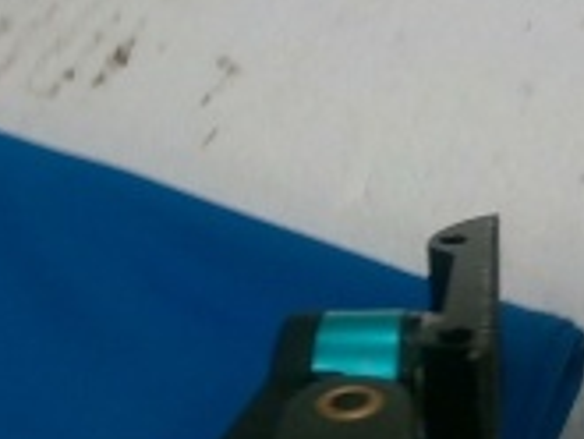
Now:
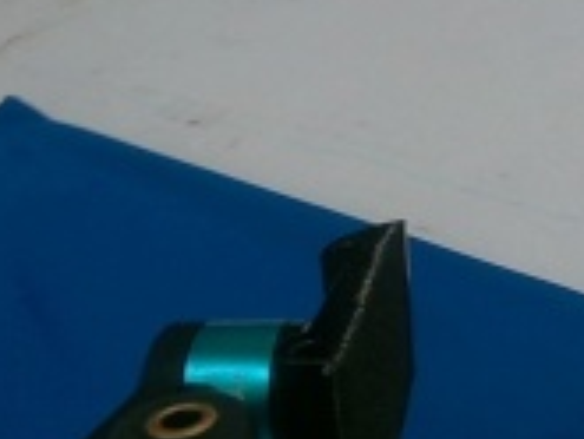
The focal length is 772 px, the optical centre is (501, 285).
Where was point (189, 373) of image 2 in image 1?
on the gripper
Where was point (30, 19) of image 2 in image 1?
out of view
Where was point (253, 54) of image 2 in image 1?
out of view
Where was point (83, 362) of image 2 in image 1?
out of view
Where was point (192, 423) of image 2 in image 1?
on the gripper
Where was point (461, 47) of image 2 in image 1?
out of view
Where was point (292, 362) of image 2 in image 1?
on the gripper
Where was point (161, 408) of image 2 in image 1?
on the gripper
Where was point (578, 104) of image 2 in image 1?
out of view
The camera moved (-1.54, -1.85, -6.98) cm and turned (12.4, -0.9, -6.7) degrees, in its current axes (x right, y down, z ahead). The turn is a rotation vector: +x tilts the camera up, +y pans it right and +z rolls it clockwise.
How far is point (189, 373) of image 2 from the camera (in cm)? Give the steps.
Match in image 1: it moves with the camera, so can't triangulate
Depth ≈ 8.1 cm
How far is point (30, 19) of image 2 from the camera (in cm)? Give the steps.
Match in image 1: out of view, so can't triangulate
Depth ≈ 45.9 cm
